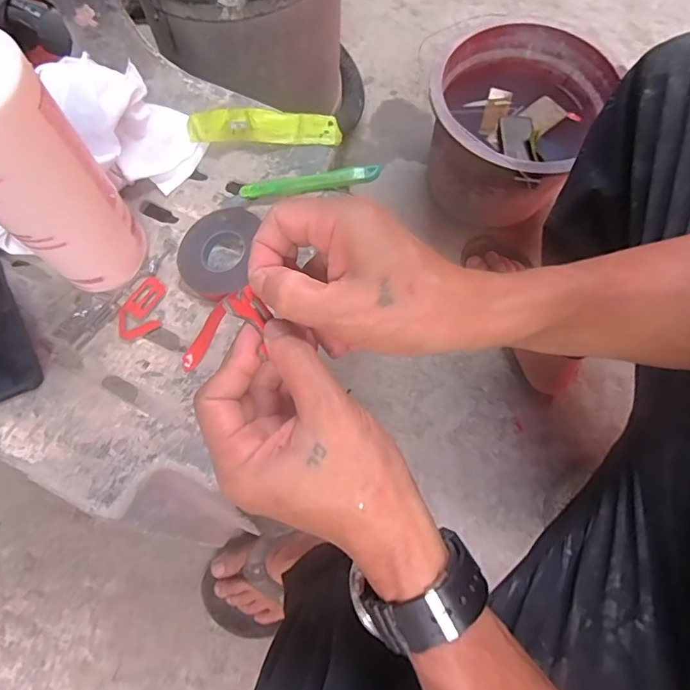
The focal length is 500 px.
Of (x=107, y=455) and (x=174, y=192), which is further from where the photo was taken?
(x=174, y=192)

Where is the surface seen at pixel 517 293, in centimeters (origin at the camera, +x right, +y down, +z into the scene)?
(8.6, -2.8, 25.9)

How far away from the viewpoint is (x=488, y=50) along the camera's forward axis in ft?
2.504

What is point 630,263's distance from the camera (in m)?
0.293

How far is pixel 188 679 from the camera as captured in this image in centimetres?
66.8

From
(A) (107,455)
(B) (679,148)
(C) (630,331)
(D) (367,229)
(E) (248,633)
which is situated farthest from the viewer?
(E) (248,633)

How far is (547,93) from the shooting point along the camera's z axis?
799 millimetres

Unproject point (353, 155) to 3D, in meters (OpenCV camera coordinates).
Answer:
(0.015, -0.357, 0.906)

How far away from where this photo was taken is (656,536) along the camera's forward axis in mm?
382

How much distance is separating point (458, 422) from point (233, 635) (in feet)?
1.381

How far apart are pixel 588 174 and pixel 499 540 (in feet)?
1.610

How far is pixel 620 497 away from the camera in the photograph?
0.412 meters

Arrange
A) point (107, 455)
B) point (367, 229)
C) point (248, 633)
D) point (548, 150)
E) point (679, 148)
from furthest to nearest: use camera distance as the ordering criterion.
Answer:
point (548, 150), point (248, 633), point (679, 148), point (107, 455), point (367, 229)

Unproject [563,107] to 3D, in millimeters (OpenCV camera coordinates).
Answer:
(342, -380, 790)

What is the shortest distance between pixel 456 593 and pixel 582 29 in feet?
3.753

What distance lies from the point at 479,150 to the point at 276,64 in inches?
11.86

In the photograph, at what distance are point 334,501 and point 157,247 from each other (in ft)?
1.022

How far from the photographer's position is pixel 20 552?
0.691m

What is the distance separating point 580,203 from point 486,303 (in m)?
0.344

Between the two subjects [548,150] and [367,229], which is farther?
[548,150]

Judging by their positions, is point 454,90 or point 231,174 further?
point 454,90

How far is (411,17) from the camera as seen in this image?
3.240ft

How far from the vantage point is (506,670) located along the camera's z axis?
0.249 m
